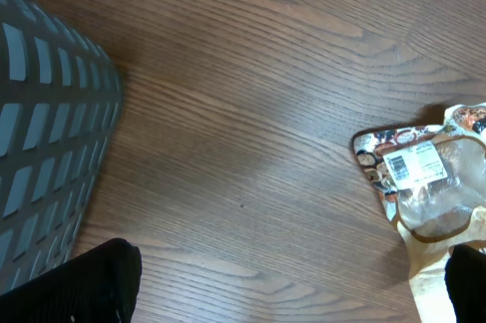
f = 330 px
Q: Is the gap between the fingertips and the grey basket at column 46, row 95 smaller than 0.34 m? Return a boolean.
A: true
